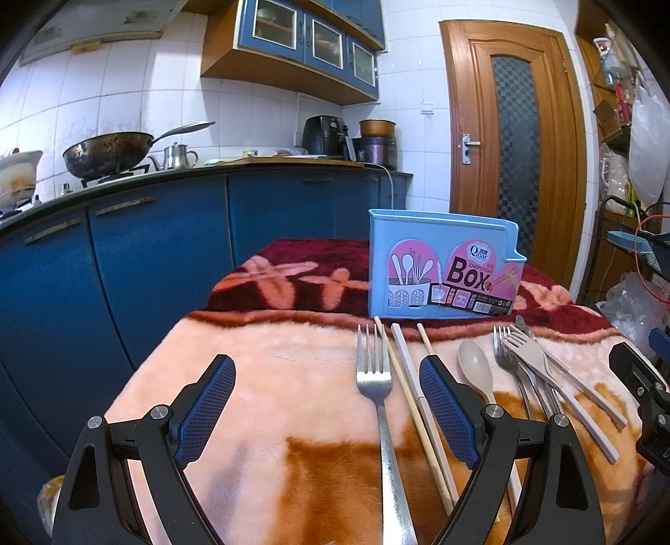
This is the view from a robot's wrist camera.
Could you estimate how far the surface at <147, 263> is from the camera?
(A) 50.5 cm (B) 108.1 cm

A

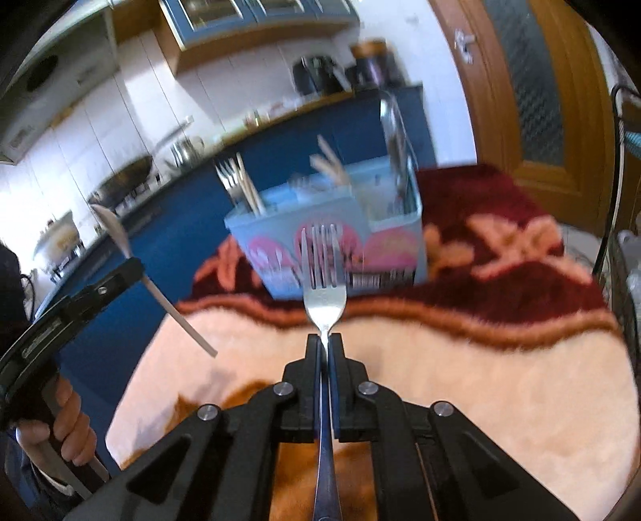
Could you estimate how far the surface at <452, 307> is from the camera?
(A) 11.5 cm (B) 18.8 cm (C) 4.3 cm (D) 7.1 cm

B

